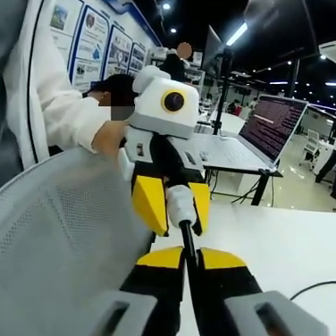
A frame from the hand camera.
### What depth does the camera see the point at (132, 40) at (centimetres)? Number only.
269.1

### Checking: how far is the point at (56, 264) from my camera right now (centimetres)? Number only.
18.7

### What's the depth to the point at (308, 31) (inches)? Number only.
10.2

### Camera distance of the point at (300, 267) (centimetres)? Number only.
33.5

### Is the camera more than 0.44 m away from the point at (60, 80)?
No

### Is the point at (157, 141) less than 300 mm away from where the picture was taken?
Yes

